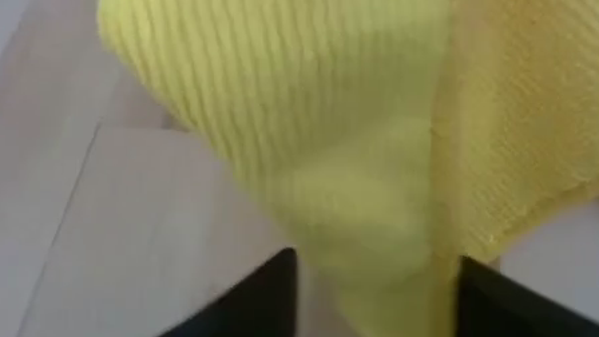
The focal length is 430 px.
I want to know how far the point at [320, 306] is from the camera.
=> About 12.2cm
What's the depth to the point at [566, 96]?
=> About 8.5cm
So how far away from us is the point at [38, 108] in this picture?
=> About 15.6cm
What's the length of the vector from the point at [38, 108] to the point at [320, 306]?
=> About 11.9cm
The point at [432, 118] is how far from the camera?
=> About 8.4cm
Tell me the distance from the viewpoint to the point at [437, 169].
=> About 8.8cm
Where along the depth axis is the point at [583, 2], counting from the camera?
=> About 7.7cm
